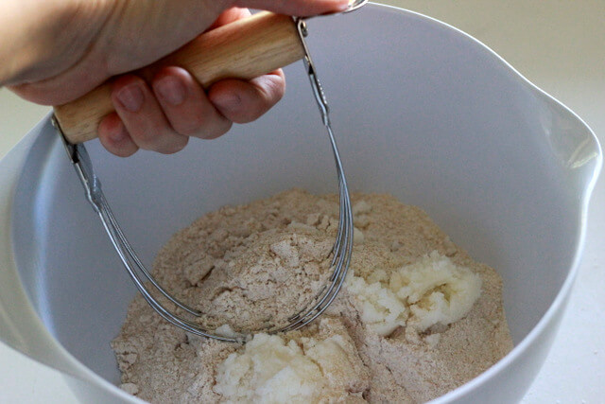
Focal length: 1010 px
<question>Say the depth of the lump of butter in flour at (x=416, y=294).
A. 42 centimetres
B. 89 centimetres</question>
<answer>A</answer>
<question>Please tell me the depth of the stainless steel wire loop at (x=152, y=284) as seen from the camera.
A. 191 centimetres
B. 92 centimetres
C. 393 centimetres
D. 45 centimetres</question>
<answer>D</answer>
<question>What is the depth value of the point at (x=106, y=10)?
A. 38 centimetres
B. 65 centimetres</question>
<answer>A</answer>
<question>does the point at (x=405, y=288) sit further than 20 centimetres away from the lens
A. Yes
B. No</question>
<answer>A</answer>
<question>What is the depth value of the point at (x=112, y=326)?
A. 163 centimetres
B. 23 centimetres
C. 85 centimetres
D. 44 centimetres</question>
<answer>D</answer>
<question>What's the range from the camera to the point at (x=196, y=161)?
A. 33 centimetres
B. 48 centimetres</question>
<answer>B</answer>
